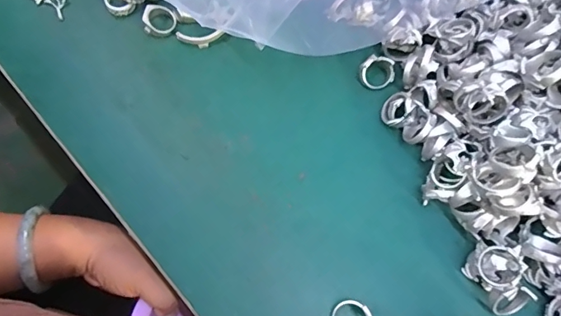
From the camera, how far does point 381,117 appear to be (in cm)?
31.3

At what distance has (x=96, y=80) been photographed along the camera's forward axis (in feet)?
0.98

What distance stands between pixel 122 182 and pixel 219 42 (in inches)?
4.89

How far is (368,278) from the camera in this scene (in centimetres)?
28.2

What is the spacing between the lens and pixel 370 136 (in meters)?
0.31

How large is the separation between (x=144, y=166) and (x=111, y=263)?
88 millimetres

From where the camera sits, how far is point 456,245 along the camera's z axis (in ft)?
0.96

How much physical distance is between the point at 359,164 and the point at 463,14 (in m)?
0.13

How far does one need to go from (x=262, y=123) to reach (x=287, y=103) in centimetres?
2.5

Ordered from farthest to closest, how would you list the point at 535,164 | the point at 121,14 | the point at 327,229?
the point at 121,14
the point at 327,229
the point at 535,164

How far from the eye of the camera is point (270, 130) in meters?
0.30

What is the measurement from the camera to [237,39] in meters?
0.32

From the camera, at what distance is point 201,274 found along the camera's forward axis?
27.4cm

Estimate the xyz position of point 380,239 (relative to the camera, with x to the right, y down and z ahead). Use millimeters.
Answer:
(65, 53, 288)

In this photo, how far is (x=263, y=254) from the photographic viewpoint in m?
0.28

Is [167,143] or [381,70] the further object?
[381,70]

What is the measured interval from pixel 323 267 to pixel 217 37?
180 mm

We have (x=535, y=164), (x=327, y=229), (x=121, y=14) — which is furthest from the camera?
(x=121, y=14)

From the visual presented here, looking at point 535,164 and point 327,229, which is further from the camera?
point 327,229

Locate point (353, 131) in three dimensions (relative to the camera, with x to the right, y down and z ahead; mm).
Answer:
(51, -19, 309)

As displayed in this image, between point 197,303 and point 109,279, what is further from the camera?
point 109,279

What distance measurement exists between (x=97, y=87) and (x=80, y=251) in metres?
0.13

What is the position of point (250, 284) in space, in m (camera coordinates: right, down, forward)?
(-0.019, 0.080, 0.274)
